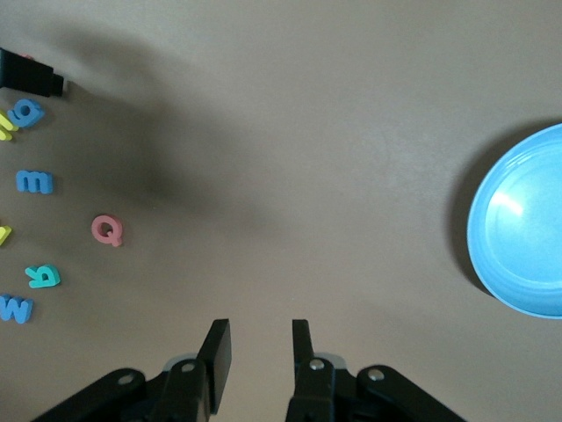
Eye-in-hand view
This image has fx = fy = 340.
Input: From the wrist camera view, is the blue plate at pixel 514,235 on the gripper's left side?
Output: no
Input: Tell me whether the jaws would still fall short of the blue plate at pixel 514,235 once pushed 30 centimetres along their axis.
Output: no
